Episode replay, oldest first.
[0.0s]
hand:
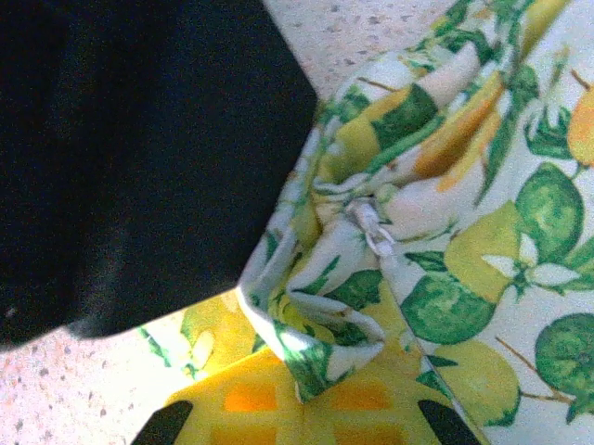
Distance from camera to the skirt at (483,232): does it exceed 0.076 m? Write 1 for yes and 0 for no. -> 1
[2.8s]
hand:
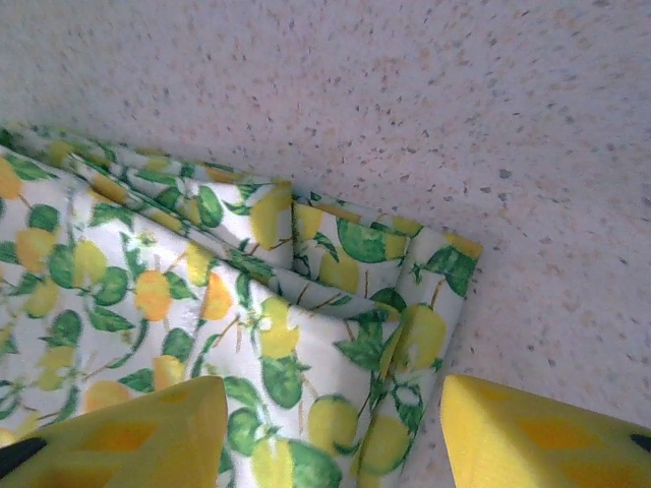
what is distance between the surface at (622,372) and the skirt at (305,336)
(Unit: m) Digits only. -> 0.113
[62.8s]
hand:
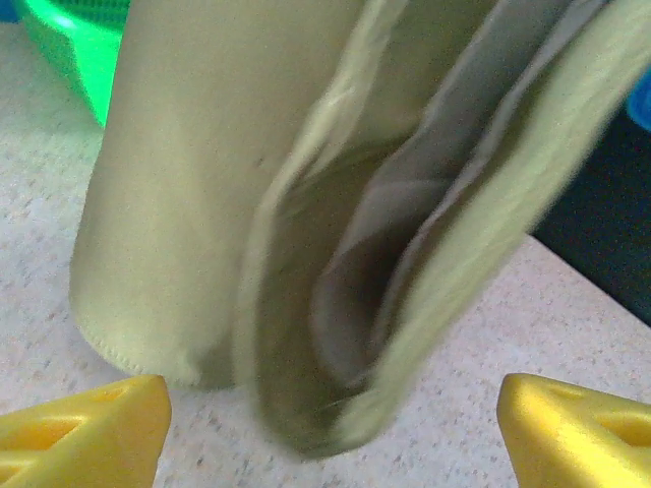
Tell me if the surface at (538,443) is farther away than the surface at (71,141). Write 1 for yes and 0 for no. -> 0
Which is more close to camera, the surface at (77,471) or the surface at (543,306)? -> surface at (77,471)
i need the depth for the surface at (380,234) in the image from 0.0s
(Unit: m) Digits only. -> 0.094
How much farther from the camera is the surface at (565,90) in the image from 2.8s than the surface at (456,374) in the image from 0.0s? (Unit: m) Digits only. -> 0.054
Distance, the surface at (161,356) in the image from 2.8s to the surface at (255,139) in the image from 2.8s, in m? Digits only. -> 0.106
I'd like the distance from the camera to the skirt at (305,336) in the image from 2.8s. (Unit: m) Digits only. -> 0.129
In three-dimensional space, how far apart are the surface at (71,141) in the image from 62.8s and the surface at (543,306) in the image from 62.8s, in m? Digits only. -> 0.420
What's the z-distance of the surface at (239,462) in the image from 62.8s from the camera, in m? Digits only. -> 0.188
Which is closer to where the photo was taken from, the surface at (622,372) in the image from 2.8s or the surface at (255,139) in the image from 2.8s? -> surface at (622,372) in the image from 2.8s
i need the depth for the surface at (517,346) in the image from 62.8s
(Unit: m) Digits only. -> 0.308
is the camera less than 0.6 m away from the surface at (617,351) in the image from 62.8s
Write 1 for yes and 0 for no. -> 1
